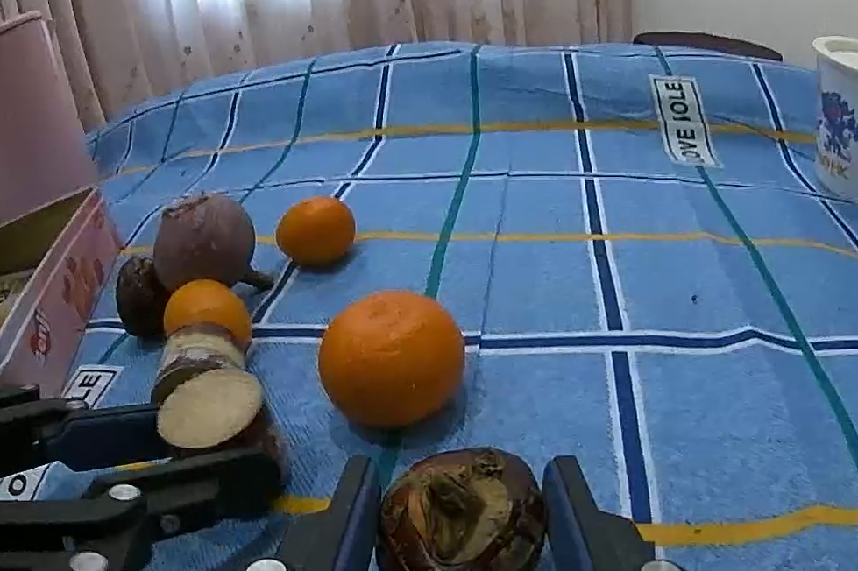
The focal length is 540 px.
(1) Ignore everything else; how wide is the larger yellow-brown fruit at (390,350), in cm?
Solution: It's about 4.6 cm across.
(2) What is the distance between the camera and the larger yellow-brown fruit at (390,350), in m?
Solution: 0.160 m, roughly.
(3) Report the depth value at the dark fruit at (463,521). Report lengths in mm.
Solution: I'd estimate 108 mm.
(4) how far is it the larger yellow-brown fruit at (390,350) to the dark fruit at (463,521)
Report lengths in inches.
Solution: They're about 2.6 in apart.
